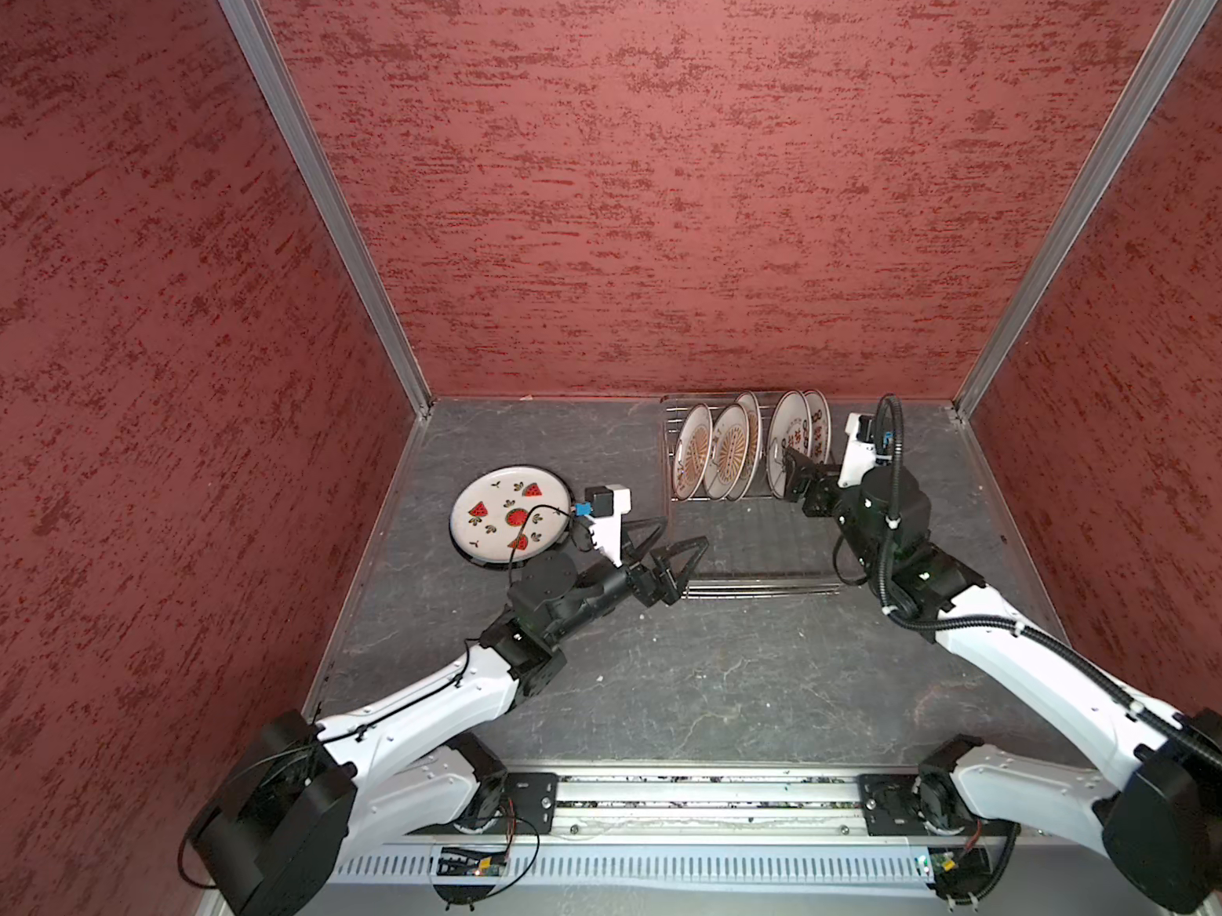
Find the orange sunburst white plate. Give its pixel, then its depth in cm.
(691, 456), 109.0 cm
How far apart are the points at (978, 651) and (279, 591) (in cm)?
89.9
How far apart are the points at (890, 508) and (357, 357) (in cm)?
94.4
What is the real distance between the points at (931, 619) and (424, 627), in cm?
75.1
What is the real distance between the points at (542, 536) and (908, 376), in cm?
84.3
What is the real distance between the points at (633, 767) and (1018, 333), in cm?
105.0
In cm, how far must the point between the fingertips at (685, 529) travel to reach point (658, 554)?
10.1
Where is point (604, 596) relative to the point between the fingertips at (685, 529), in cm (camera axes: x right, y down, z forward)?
-9.6, 6.8, -7.3
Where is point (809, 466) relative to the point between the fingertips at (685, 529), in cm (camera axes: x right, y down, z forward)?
15.2, -8.3, -3.5
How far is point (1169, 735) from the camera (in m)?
0.42
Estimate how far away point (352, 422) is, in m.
1.01
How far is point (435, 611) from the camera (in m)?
0.93
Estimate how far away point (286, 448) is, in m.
0.83
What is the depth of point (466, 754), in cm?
65.5
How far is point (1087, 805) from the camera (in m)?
0.48
